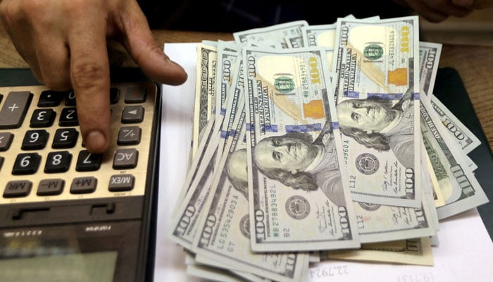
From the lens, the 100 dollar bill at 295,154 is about 18.5 in away.
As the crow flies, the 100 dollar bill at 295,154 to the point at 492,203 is 5.5 in.
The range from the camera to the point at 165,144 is 19.4 in.
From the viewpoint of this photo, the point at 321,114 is 19.5 in away.
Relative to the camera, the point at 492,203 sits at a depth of 18.2 in.
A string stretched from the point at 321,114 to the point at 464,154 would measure 4.2 in.
